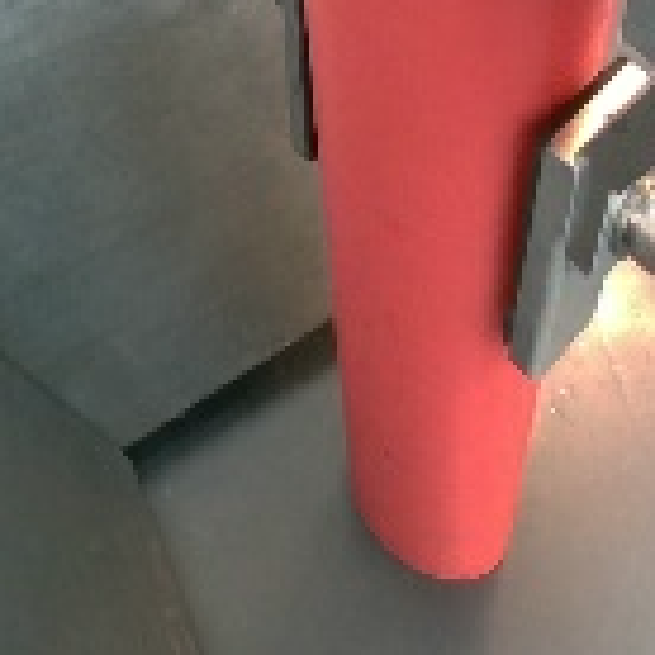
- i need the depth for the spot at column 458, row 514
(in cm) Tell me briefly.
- Close to 19.1 cm.
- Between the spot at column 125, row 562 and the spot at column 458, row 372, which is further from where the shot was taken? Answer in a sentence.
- The spot at column 125, row 562 is further away.
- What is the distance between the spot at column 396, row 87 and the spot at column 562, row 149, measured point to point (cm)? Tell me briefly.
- About 2.6 cm, straight-line.
